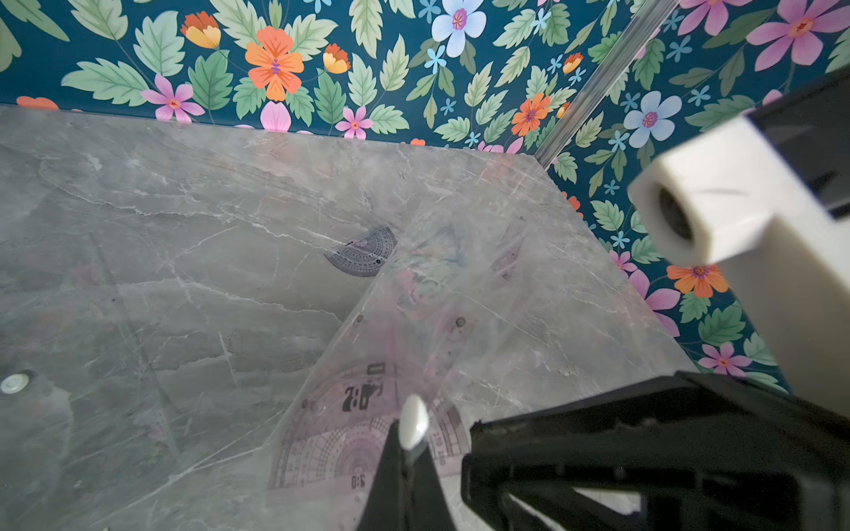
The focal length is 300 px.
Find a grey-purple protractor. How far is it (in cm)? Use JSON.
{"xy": [365, 253], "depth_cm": 36.7}
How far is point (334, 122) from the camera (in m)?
0.484
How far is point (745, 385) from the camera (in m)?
0.084
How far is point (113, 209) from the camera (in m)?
0.290
